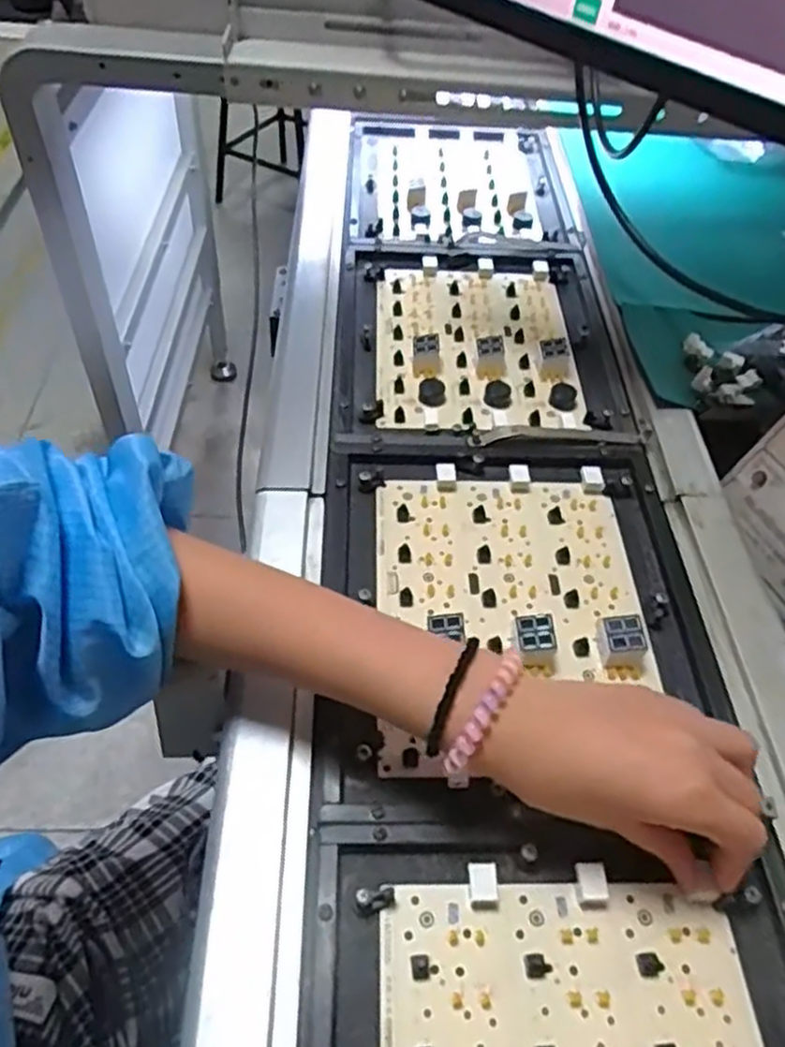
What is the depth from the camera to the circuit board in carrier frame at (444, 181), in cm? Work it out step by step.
Edges: (350, 183), (564, 192)
Real span parallel to the image plane ≈ 23.2 cm
Span in the image = √((564 - 350)² + (192 - 183)²) = 214 px
Focal length ≈ 730 px
Distance from the camera = focal length · real span / span in the image = 730 · 23.2 / 214 = 79.1 cm
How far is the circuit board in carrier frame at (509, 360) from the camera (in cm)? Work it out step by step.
Edges: (351, 368), (620, 378)
Real span parallel to the image plane ≈ 22.8 cm
Span in the image = √((620 - 351)² + (378 - 368)²) = 269 px
Distance from the camera = focal length · real span / span in the image = 730 · 22.8 / 269 = 61.9 cm
